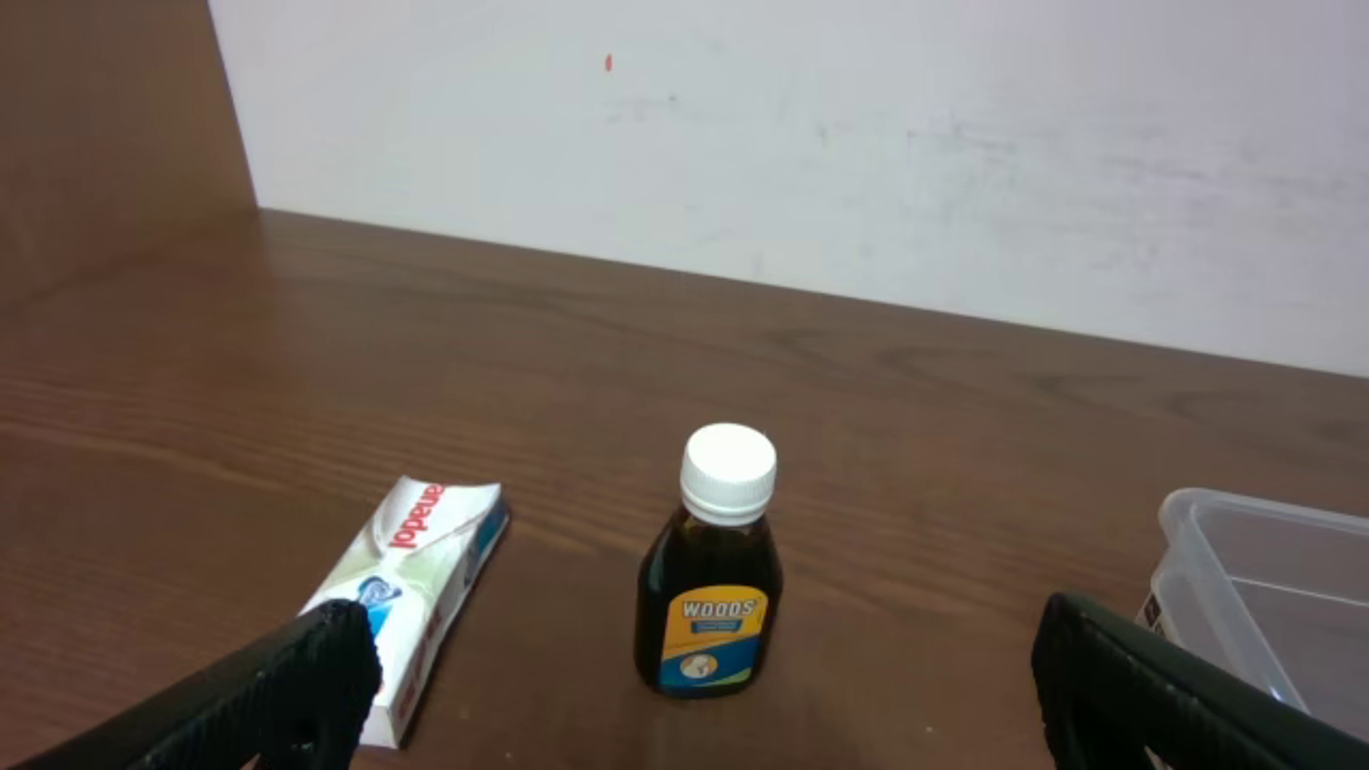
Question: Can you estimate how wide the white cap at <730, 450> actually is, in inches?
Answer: About 1.1 in, judging by the image.

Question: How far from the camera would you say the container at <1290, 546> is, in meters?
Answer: Roughly 0.240 m.

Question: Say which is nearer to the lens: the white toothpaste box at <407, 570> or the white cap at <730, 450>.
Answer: The white cap is nearer.

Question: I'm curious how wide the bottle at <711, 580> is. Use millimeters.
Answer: My estimate is 45 mm.

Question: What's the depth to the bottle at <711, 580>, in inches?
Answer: Somewhere near 9.1 in.

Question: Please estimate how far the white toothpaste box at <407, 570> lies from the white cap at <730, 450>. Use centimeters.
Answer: They're about 14.2 cm apart.

